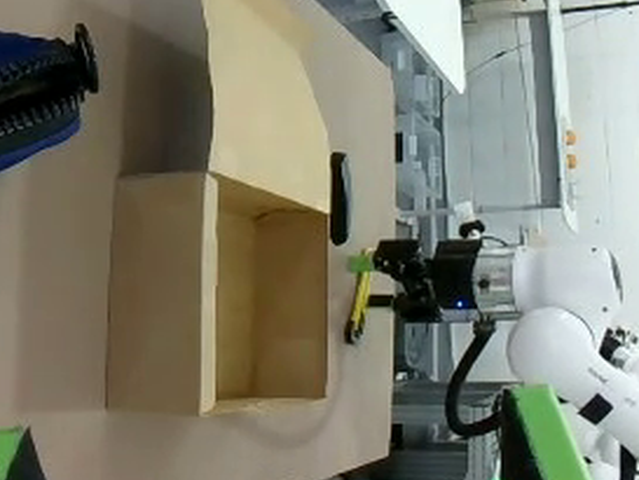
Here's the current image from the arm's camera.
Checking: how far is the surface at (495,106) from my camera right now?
170.2 inches from the camera.
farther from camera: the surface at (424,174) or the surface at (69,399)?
That's the surface at (424,174).
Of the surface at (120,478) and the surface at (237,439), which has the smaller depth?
The surface at (120,478) is nearer the lens.
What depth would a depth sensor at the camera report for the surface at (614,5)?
It's roughly 166.7 inches from the lens.
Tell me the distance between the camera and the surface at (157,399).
Its depth is about 24.4 inches.
